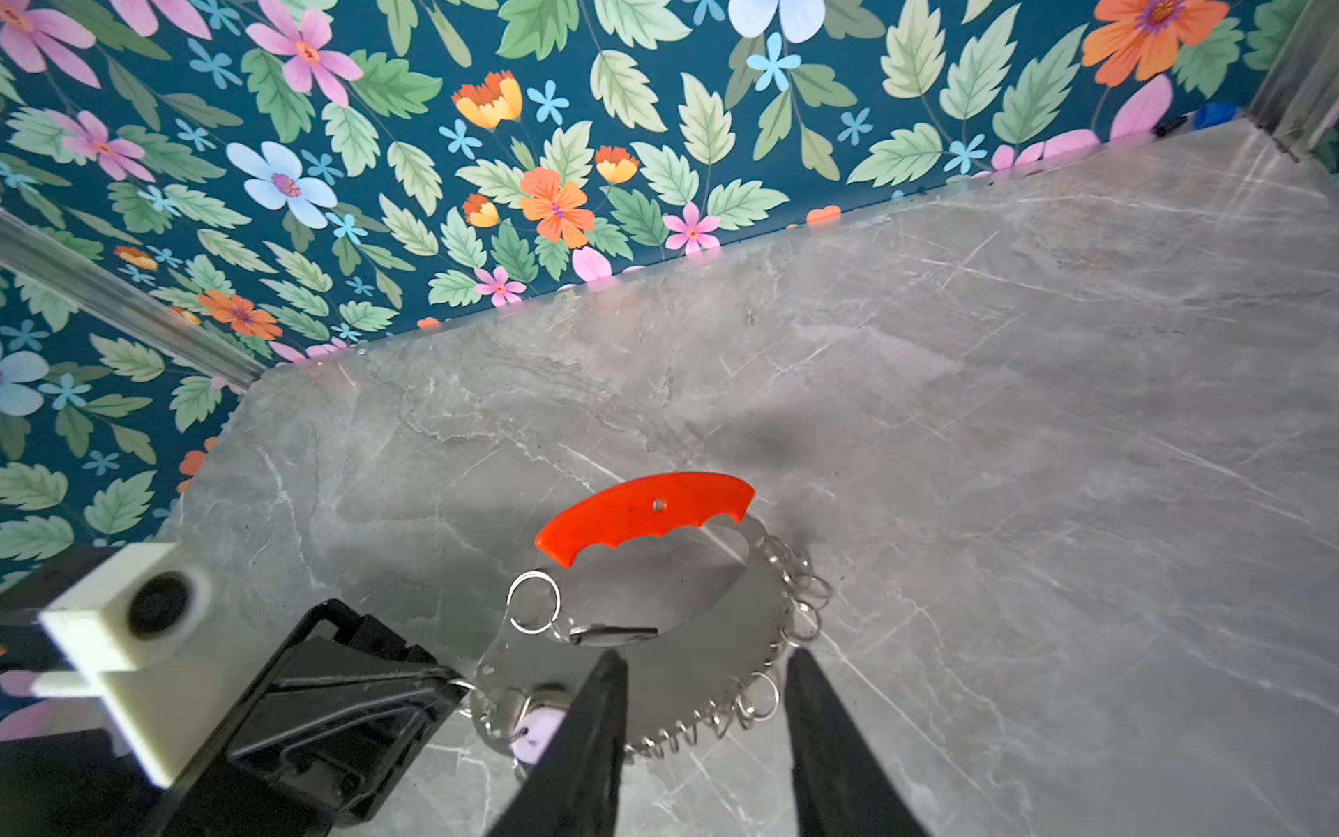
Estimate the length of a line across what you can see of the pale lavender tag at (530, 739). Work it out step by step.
Physical size ≈ 2.3 cm
Edge pixels: (518, 759), (549, 708)
Size in the image = √((549 - 518)² + (759 - 708)²) = 60 px
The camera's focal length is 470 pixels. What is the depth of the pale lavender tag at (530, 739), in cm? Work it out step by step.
Distance = focal length · physical size / size in the image = 470 · 2.3 / 60 = 18.0 cm
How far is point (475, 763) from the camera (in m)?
0.298
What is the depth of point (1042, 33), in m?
0.339
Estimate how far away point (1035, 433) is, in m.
0.283
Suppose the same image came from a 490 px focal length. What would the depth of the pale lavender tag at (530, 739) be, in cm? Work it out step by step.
Distance = focal length · physical size / size in the image = 490 · 2.3 / 60 = 18.8 cm
